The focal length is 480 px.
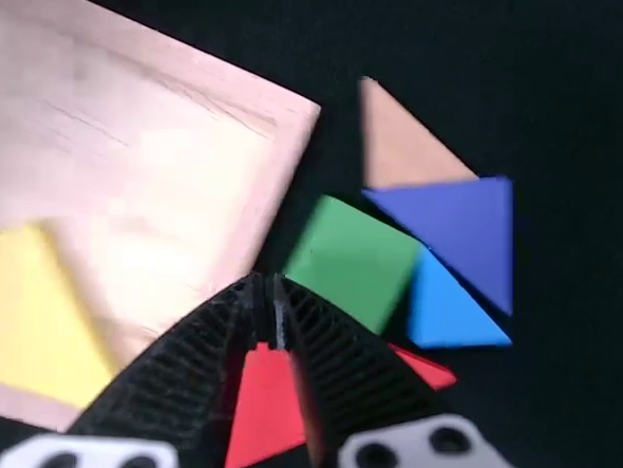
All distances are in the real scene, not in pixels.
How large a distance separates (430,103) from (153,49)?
0.090 meters

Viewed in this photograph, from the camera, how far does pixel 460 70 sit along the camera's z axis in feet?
0.532

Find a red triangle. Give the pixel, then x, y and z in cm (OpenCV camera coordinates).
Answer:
(259, 412), at (-1.7, 5.8, 15.8)

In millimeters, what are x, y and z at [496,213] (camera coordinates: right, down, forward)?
(63, -7, 165)

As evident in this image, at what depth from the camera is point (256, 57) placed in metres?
0.152

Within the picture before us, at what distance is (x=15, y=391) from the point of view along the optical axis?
0.478ft

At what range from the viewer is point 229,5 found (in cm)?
14.9

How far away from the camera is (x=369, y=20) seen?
0.511 feet

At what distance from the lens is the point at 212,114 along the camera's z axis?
0.150 metres

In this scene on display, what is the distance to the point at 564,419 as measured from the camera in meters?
0.185

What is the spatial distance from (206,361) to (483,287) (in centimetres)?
10.8

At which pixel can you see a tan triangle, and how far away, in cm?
(400,149), 15.9 cm

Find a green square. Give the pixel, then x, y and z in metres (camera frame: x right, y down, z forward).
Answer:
(352, 262), at (0.013, 0.009, 0.158)

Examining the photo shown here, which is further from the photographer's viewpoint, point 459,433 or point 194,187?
point 194,187

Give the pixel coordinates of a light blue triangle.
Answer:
[442, 310]

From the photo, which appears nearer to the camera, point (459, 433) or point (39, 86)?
point (459, 433)

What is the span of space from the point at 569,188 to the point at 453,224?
4.7cm

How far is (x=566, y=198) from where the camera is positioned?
17.4 cm

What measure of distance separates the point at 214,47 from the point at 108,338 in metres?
0.098

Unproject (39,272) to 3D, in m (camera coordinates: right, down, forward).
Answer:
(-0.081, 0.011, 0.143)

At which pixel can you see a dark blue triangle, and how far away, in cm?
(453, 227), 16.3 cm

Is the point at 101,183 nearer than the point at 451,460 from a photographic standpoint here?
No
